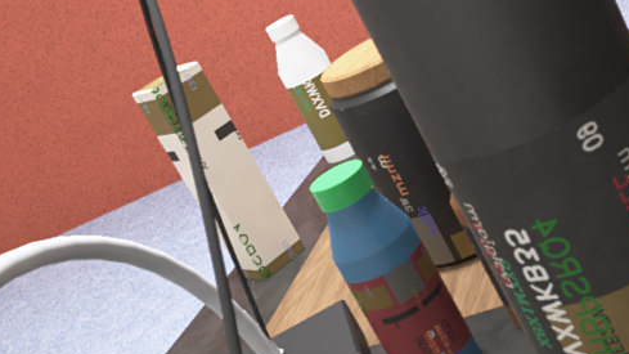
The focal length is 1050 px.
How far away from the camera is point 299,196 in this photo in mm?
1013

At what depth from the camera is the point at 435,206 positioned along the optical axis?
66.8 cm

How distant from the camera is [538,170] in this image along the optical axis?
365 millimetres

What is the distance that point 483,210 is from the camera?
38.7cm

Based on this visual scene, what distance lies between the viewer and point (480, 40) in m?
0.351

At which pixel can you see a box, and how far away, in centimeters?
(225, 173), 83.3 centimeters

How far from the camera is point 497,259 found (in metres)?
0.400

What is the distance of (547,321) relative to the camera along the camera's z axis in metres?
0.397

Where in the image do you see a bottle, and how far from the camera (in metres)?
[308, 86], 1.026 metres

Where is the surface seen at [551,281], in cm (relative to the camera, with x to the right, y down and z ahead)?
(8.7, 3.9, 38.4)

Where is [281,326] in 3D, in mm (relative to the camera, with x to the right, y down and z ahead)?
(-23, 106, 749)

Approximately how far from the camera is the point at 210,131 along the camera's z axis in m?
0.827
